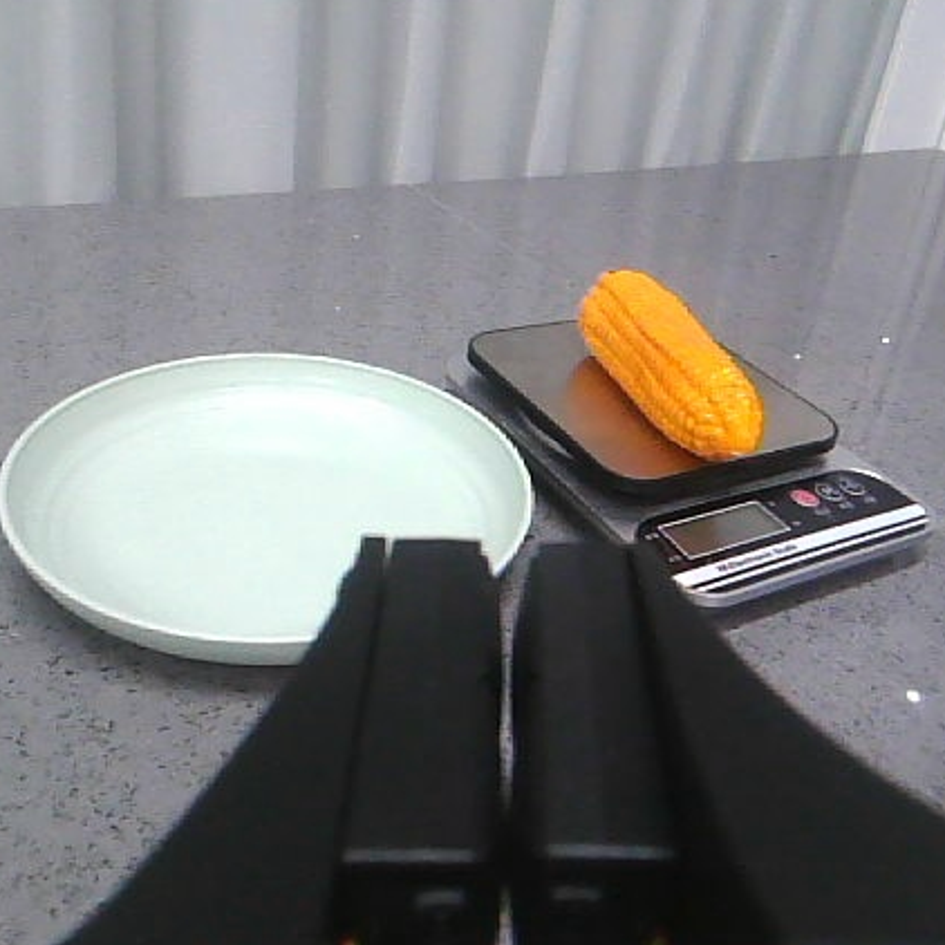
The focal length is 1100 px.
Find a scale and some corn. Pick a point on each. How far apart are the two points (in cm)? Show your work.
Scale: at (778, 516), depth ≈ 45.5 cm
Corn: at (650, 341), depth ≈ 48.8 cm
Difference across the image ≈ 8.8 cm
Depth difference = 48.8 - 45.5 = 3.3 cm
Total distance = sqrt(difference across the image^2 + depth difference^2) = sqrt(8.8^2 + 3.3^2) = 9.4 cm
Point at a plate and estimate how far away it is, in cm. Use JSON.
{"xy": [191, 502], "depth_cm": 43.7}
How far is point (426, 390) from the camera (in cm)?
50.7
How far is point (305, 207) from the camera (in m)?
0.78
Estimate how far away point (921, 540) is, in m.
0.47
